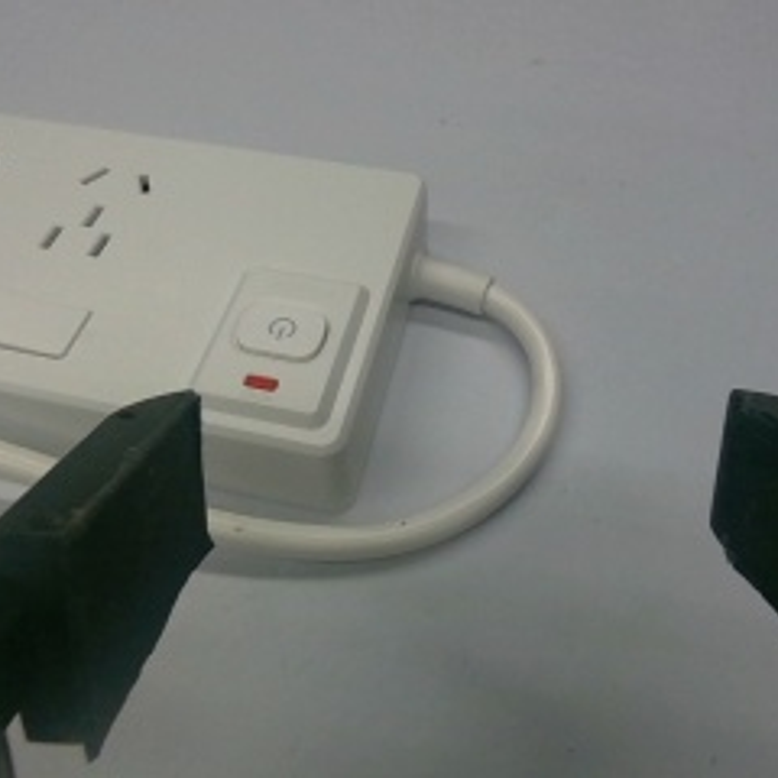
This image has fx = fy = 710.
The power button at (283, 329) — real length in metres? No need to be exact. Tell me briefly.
0.02 metres end to end.
